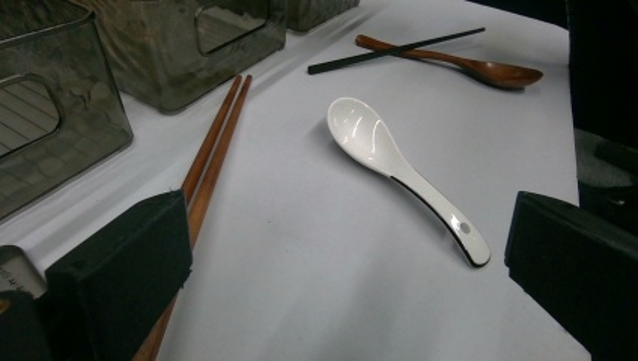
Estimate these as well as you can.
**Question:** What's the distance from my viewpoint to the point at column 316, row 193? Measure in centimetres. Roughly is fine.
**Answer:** 20 cm

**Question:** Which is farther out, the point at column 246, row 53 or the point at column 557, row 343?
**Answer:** the point at column 246, row 53

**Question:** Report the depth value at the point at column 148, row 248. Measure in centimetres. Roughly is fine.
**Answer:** 7 cm

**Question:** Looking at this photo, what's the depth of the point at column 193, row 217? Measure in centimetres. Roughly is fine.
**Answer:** 16 cm

